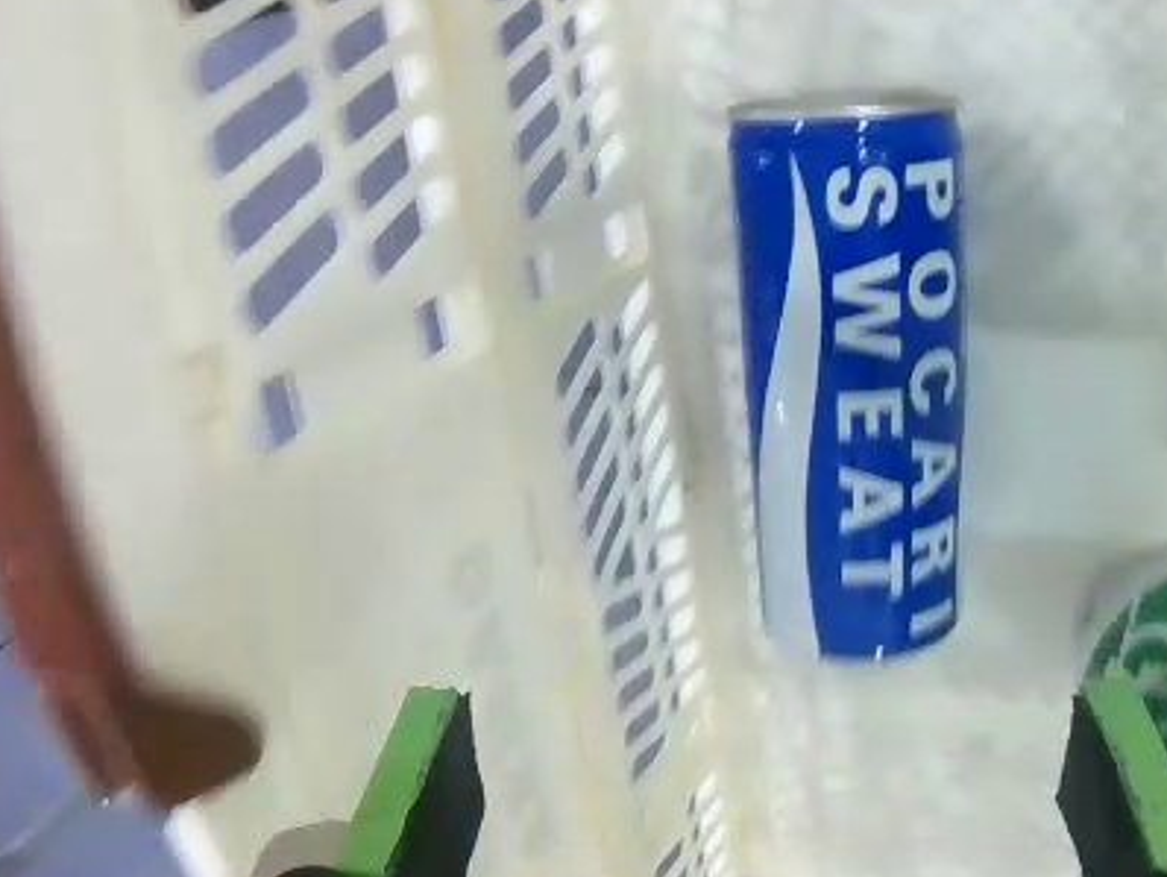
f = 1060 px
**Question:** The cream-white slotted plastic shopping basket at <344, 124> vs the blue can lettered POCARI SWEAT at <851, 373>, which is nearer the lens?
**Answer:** The cream-white slotted plastic shopping basket

